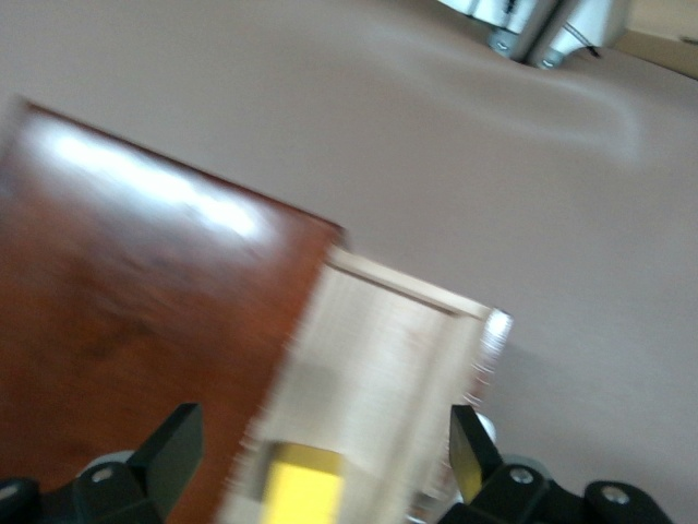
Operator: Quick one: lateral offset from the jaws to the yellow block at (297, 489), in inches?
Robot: 1.3 inches to the left.
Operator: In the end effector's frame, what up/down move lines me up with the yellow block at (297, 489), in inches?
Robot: 4.8 inches down.
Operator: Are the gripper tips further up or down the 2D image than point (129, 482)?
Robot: Up.
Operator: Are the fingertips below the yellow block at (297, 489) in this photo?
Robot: No.
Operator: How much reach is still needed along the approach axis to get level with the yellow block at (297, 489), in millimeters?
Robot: Approximately 148 millimeters.
